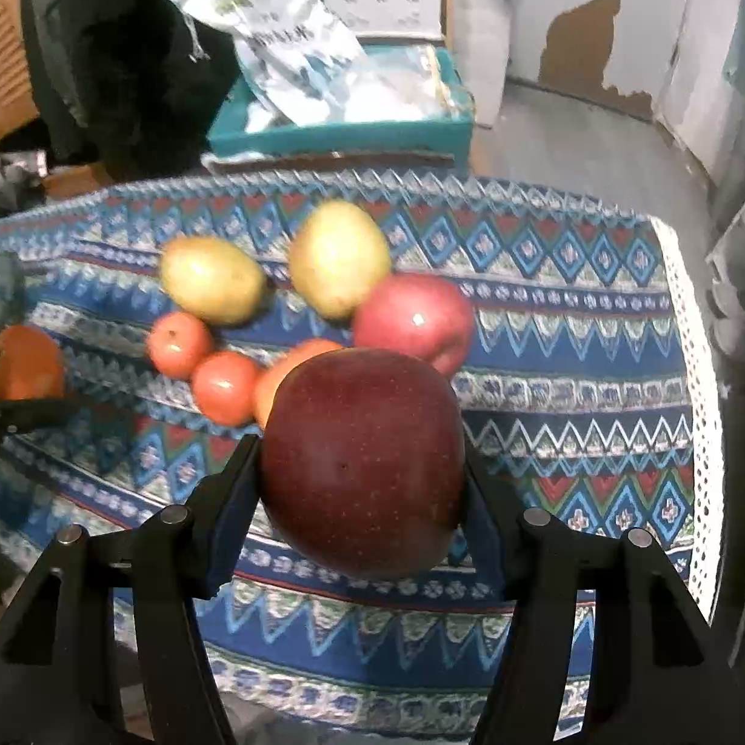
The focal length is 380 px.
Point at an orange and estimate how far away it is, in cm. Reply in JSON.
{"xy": [223, 379], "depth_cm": 21.1}
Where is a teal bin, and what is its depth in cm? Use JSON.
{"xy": [442, 136], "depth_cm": 40.2}
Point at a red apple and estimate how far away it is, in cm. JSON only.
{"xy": [362, 486], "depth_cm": 8.7}
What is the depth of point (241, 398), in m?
0.21
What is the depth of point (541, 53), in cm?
97.0
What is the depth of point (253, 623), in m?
0.16
